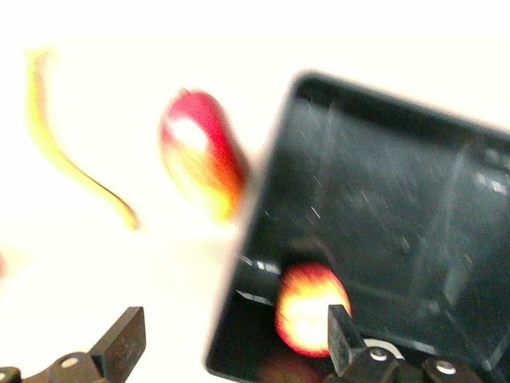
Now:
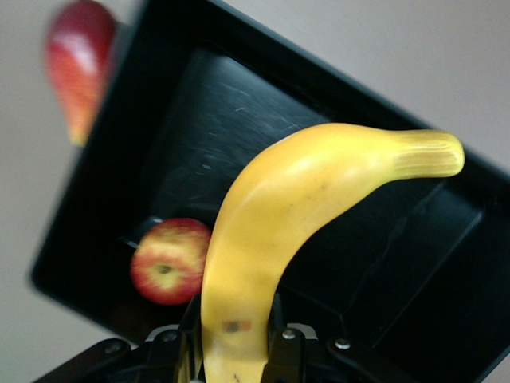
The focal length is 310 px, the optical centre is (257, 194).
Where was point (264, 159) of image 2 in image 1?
moved
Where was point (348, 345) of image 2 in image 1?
on the gripper
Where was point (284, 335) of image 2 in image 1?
on the gripper
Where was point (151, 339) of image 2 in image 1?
on the gripper
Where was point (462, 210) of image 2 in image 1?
out of view
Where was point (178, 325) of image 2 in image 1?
on the gripper
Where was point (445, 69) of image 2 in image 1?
out of view
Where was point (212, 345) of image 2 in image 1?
out of view
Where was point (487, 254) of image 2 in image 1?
out of view
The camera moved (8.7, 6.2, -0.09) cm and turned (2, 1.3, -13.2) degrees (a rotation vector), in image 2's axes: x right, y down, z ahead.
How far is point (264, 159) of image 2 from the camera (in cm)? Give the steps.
Same point in image 1: it moved, so can't triangulate
Depth by eye ≈ 11.4 cm
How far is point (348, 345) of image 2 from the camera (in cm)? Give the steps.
Same point in image 1: it moves with the camera, so can't triangulate
Depth by eye ≈ 10.7 cm
